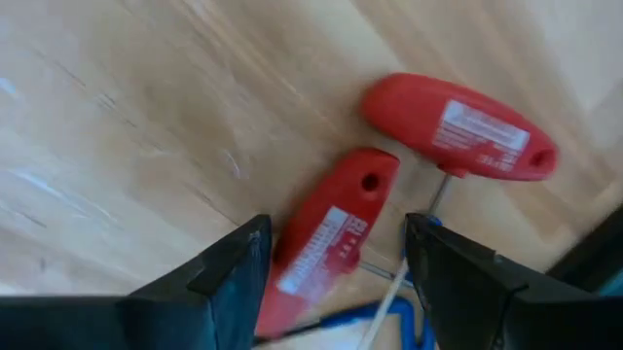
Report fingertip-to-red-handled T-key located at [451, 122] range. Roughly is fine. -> roughly 2 inches
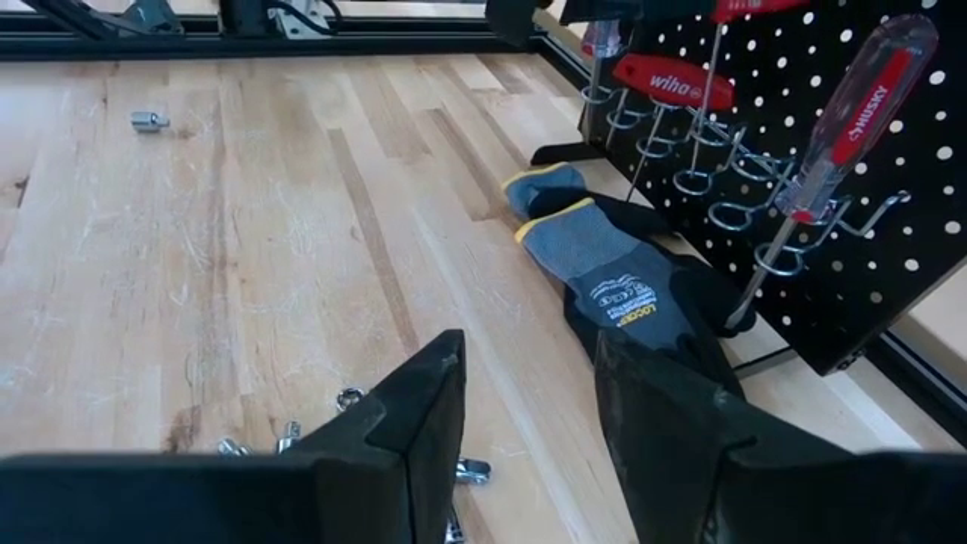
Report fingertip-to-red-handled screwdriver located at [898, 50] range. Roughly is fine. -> roughly 8 inches
